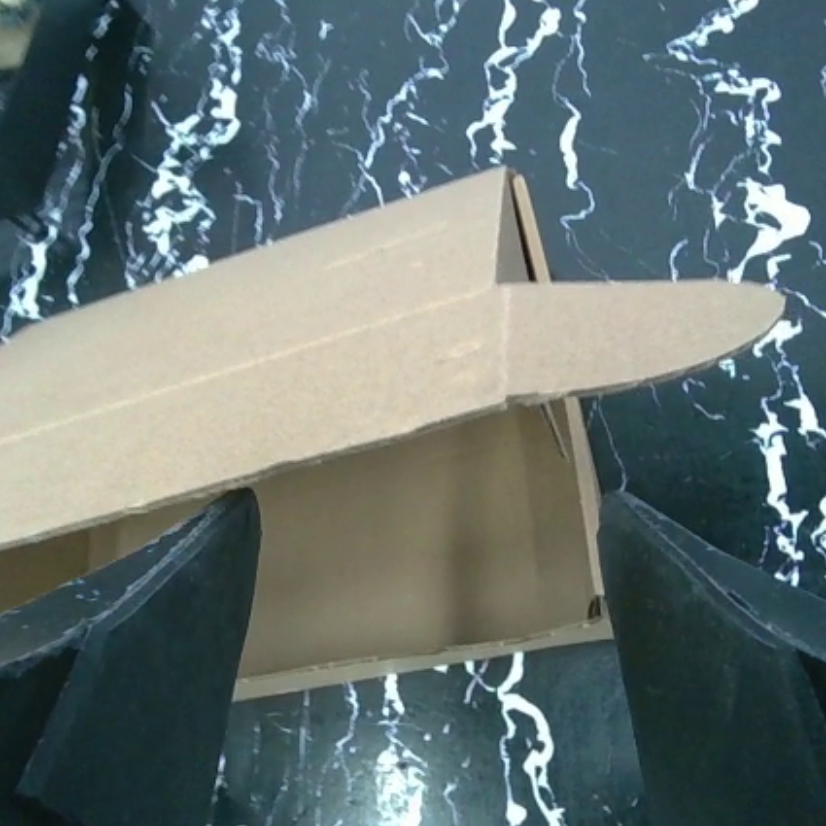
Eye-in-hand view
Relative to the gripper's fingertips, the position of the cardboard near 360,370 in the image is higher.
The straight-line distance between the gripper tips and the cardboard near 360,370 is 3.6cm.
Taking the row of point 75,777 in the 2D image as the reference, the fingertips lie above it.
